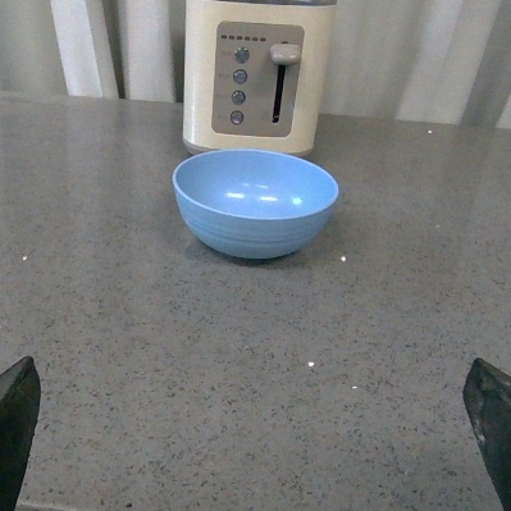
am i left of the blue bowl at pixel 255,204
Yes
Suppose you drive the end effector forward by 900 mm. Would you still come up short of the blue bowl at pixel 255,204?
No
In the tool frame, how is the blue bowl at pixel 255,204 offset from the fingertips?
43 mm right, 114 mm down, 359 mm forward
